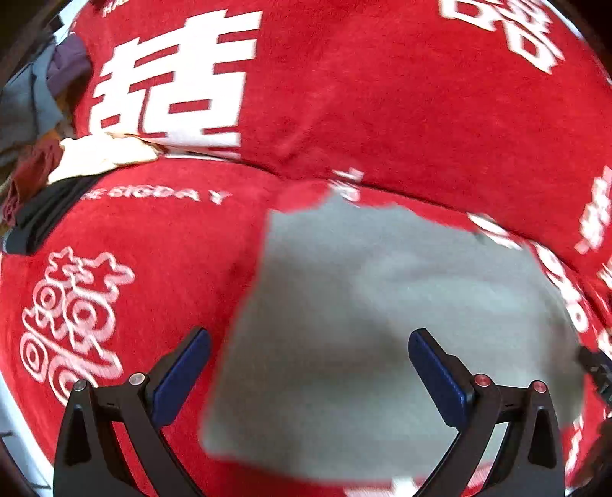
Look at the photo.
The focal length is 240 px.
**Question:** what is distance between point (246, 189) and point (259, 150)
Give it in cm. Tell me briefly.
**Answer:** They're about 6.3cm apart.

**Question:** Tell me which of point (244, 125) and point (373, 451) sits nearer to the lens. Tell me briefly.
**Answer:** Point (373, 451) sits closer.

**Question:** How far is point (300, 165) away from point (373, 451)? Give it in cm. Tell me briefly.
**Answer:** Somewhere around 34.4cm.

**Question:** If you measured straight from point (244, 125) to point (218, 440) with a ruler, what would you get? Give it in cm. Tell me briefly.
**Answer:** They're about 35.1cm apart.

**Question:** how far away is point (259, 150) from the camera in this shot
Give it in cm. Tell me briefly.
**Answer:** 31.4cm, roughly.

